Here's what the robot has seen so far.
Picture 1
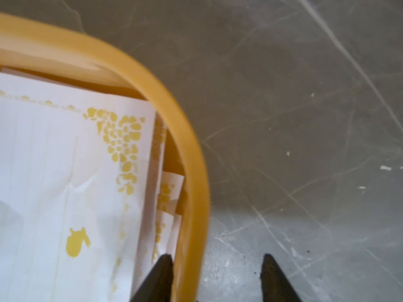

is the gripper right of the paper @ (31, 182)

Yes.

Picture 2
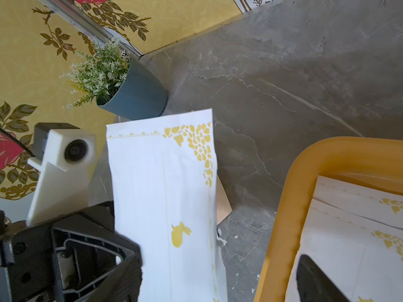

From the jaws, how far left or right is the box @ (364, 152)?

Right by 14.6 centimetres.

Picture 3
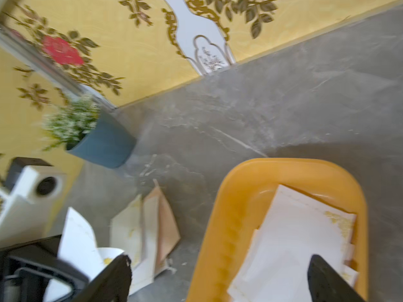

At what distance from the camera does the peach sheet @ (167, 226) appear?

38.4 centimetres.

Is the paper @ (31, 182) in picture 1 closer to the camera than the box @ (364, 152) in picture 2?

Yes.

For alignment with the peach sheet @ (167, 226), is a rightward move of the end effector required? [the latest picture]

No.

